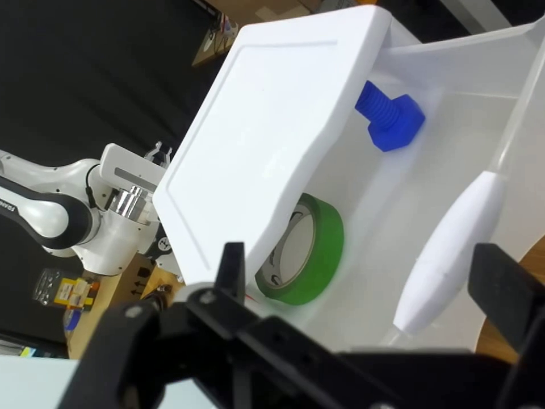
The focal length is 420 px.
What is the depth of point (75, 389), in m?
0.08
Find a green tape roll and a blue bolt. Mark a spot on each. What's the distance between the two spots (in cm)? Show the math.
Green tape roll: at (325, 250), depth ≈ 35.5 cm
Blue bolt: at (395, 121), depth ≈ 33.9 cm
Difference in the image plane ≈ 12.0 cm
Depth difference = 35.5 - 33.9 = 1.6 cm
Total distance = √(difference in the image plane² + depth difference²) = √(12.0² + 1.6²) = 12.1 cm
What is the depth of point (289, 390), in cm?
8.1
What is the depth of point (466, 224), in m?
0.20
